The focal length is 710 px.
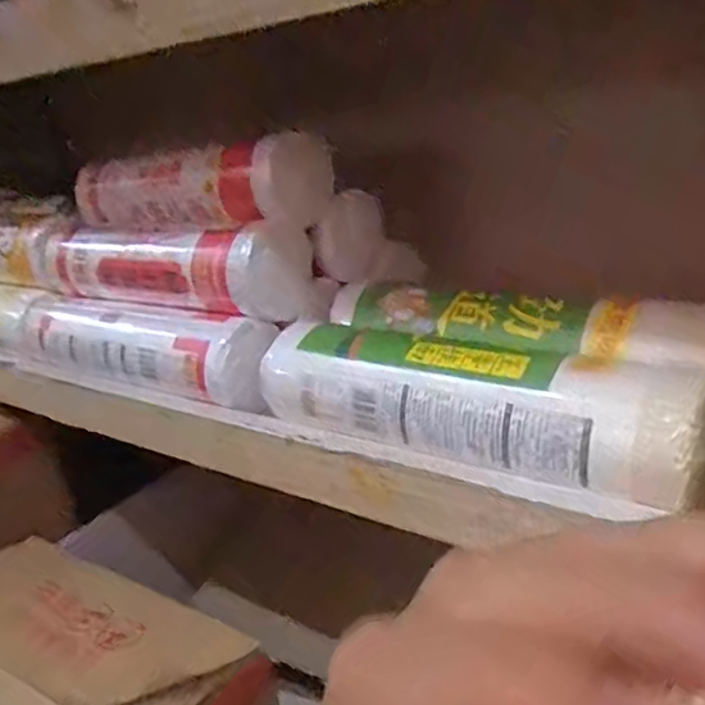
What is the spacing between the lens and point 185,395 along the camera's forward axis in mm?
493

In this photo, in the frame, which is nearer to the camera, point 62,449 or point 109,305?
point 109,305

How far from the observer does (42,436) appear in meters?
0.667

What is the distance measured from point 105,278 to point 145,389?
0.306ft

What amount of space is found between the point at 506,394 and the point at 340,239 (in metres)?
0.224

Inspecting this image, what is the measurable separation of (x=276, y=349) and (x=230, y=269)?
2.45 inches

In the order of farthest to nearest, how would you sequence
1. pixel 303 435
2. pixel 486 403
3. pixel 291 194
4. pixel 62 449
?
pixel 62 449 > pixel 291 194 > pixel 303 435 > pixel 486 403

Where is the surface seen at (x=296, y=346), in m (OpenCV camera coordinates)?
(-0.034, -0.004, 0.436)

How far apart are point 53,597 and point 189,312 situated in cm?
26.7

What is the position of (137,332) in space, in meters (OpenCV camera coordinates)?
(-0.154, -0.014, 0.513)

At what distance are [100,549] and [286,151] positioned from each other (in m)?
0.518

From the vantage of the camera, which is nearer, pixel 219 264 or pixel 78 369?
pixel 219 264

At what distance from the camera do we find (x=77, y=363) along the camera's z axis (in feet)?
1.822

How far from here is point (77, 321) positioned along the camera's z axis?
1.842 feet

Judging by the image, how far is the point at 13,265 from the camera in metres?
0.644

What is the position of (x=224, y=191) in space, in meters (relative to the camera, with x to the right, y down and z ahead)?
(-0.088, -0.111, 0.494)

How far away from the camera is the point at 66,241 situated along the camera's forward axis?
23.51 inches

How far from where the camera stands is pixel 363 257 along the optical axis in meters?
0.553

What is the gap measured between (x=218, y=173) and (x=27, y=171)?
2.295 feet

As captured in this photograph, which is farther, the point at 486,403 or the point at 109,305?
the point at 109,305

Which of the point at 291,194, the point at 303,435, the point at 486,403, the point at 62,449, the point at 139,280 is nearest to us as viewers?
the point at 486,403

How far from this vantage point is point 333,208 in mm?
511

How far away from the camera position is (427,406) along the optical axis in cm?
37.1
